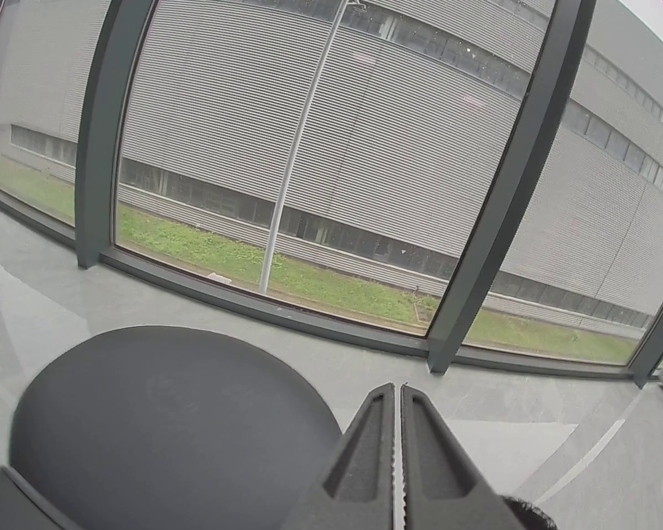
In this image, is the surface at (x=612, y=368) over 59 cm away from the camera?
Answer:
Yep
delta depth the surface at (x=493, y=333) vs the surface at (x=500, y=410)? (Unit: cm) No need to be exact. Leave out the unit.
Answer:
25
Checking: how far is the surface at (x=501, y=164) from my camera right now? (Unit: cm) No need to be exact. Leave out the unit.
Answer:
83
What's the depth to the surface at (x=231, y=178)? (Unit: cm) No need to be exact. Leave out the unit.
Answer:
98
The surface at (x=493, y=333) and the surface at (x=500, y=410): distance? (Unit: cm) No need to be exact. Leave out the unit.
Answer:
36
